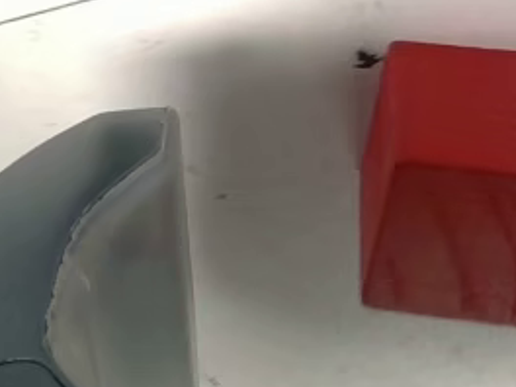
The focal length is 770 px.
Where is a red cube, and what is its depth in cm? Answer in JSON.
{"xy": [499, 176], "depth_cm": 12.9}
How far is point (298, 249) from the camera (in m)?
0.204
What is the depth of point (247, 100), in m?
0.175
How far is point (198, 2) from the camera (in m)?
0.161
